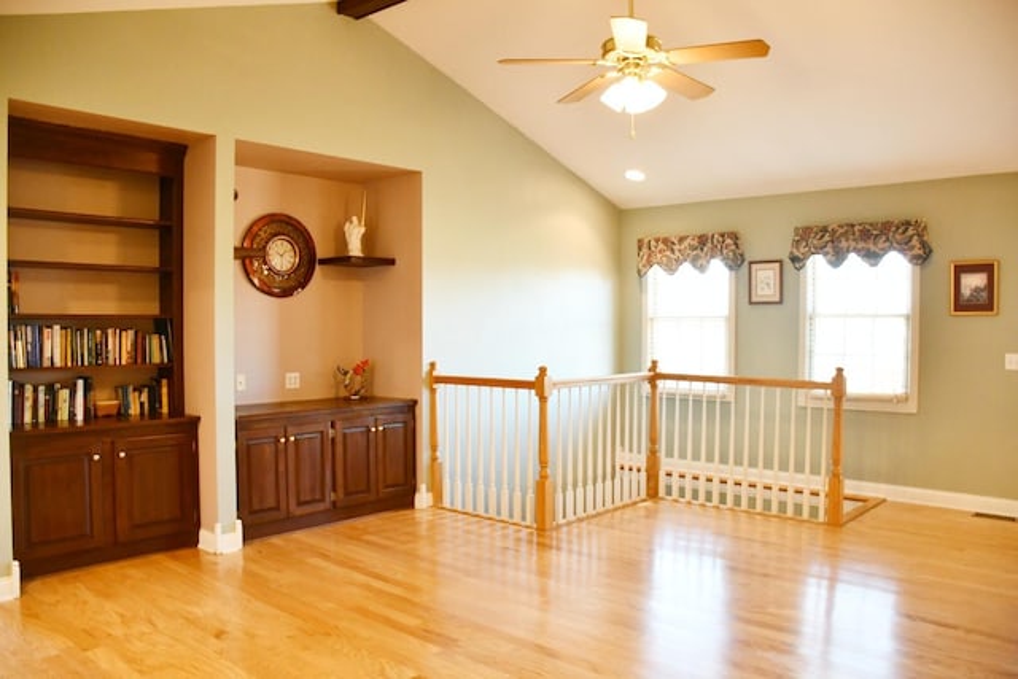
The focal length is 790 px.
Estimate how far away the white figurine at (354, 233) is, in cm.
596.9
